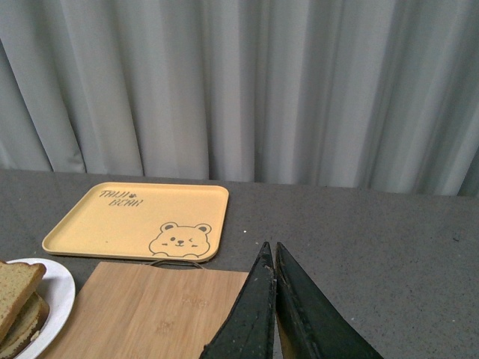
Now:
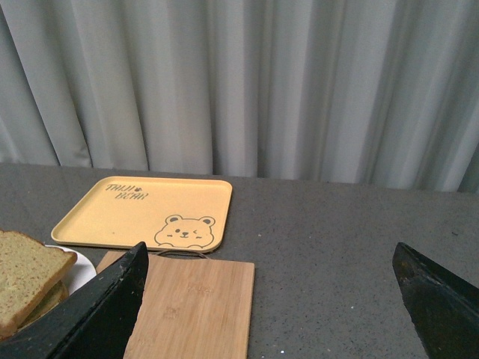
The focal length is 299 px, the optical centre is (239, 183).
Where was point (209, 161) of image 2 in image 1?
[206, 165]
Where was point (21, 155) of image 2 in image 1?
[13, 161]
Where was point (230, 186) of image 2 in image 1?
[227, 192]
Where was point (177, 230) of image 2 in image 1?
[172, 239]
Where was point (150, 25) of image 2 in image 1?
[143, 27]
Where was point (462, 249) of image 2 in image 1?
[464, 256]
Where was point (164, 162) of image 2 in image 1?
[159, 167]
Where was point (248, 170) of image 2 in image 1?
[245, 175]
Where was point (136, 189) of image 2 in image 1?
[131, 195]
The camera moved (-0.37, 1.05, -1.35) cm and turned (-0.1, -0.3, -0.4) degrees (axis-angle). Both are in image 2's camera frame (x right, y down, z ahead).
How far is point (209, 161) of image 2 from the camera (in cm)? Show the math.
Same point in image 1: (206, 165)
Lens distortion: small
Corrected for the turn = (206, 165) rotated by (0.1, 0.3, 0.4) degrees = (208, 164)
Disparity in y = 164 - 161 = 3 px, too small to triangulate
Depth by eye ≈ 72.2 cm
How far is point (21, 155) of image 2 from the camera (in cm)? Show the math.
Same point in image 1: (13, 161)
Lens distortion: small
Corrected for the turn = (13, 161) rotated by (0.1, 0.3, 0.4) degrees = (16, 159)
Disparity in x = 16 - 21 = -5 px, too small to triangulate
Depth by eye ≈ 75.9 cm
